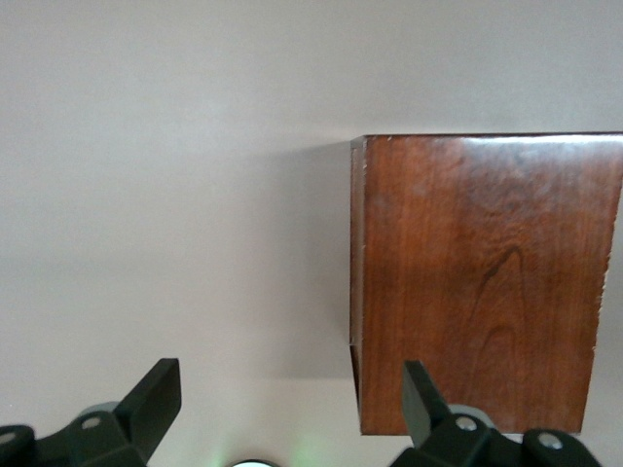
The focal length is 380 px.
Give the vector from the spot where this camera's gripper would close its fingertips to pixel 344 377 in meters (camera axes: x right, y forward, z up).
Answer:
(0.063, 0.503, -0.187)

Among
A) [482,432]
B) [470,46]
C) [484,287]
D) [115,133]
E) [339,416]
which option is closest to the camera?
[482,432]

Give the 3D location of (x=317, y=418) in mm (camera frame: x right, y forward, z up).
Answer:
(6, 686, -331)

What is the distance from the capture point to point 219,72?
0.565 meters

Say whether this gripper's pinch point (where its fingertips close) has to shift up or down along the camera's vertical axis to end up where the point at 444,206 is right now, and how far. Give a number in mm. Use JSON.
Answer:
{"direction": "up", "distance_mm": 94}

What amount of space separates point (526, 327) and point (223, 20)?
0.572 m

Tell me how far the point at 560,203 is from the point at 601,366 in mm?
447

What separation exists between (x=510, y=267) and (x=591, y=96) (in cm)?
35.4

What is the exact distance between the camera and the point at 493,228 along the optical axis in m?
0.390

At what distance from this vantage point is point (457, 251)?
1.301 ft

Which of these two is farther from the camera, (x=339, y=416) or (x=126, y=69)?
(x=339, y=416)

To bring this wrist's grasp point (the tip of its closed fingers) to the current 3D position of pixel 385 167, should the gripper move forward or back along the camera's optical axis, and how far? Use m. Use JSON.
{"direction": "forward", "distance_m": 0.217}

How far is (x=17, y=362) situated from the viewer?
67.9 centimetres

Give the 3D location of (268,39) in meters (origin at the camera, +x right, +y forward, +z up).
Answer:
(-0.068, 0.553, 0.293)

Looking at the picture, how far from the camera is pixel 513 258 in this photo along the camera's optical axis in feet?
1.300

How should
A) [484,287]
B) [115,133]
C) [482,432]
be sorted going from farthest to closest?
[115,133], [484,287], [482,432]

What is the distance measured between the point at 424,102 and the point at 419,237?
0.892 ft

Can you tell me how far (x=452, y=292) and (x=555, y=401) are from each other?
0.185 m

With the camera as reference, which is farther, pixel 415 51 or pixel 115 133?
pixel 115 133

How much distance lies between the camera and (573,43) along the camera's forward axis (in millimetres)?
543

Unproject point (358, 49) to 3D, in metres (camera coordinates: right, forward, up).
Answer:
(0.065, 0.553, 0.278)

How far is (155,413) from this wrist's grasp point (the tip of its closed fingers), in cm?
5.7

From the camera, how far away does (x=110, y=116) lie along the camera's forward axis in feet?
1.915

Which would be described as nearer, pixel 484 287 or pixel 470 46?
pixel 484 287

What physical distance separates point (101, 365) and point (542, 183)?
0.741 m

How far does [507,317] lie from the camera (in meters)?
0.411

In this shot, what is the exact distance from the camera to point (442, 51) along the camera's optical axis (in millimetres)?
550
